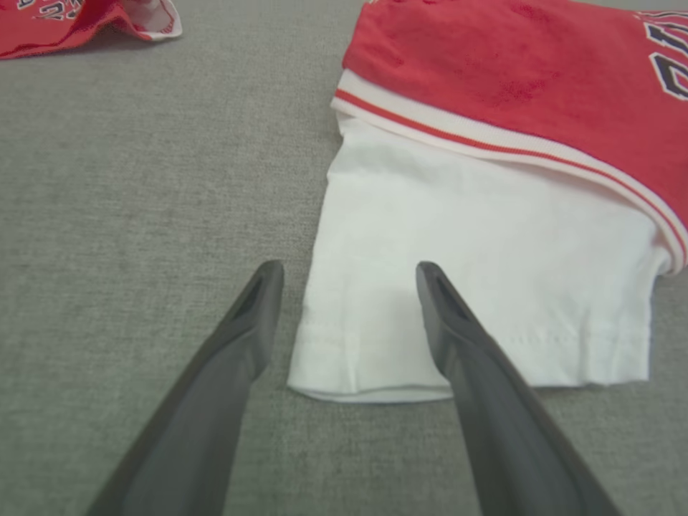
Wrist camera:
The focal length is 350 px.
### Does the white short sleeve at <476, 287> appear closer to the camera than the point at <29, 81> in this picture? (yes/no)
Yes

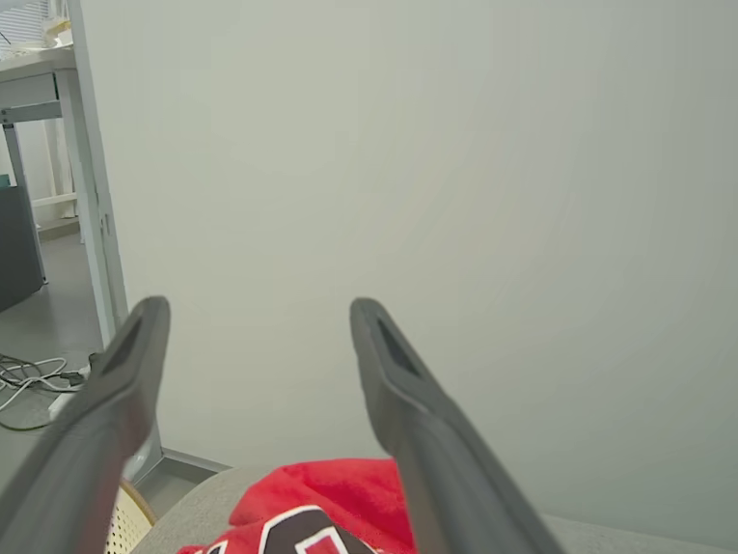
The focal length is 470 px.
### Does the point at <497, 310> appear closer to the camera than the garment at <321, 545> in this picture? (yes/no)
No

